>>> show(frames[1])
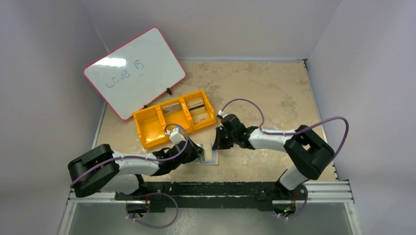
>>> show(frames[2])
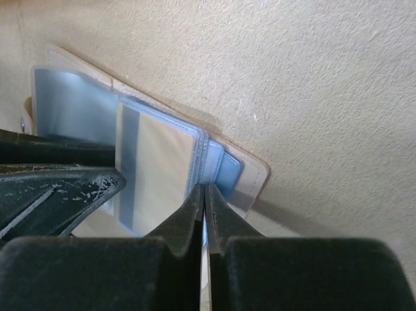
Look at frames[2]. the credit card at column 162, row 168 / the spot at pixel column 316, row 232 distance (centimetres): 8.8
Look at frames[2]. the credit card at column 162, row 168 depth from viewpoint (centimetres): 16.2
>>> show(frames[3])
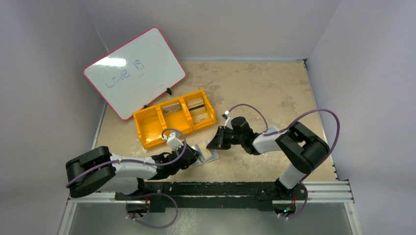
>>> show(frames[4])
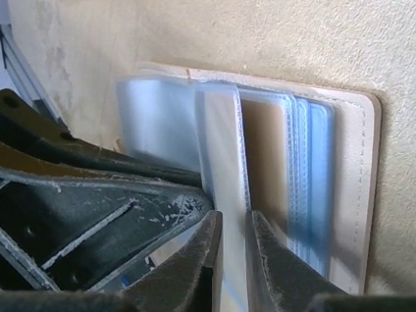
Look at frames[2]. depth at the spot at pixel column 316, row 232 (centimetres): 13.4
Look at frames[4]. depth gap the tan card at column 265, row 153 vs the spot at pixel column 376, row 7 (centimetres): 5.2
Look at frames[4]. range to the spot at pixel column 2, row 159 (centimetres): 18.6
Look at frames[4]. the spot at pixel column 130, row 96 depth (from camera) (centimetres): 22.6
